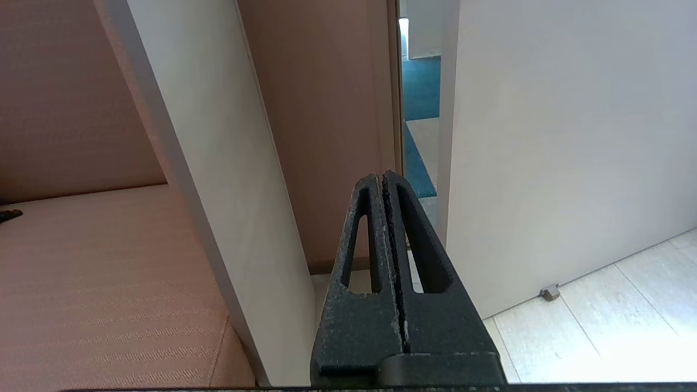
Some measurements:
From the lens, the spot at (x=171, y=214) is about 70 cm away.
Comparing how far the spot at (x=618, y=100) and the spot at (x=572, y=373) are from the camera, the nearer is the spot at (x=618, y=100).
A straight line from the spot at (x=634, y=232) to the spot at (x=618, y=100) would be 44 cm long.
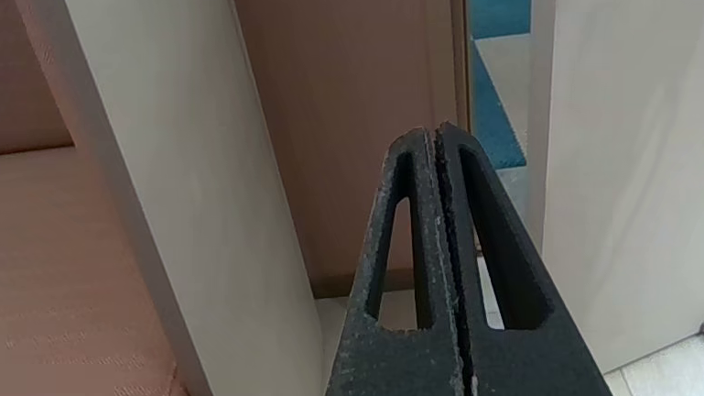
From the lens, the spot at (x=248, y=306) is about 62 cm away.
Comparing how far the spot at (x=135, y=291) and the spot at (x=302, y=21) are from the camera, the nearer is the spot at (x=135, y=291).
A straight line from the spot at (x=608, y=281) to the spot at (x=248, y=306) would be 45 cm long.
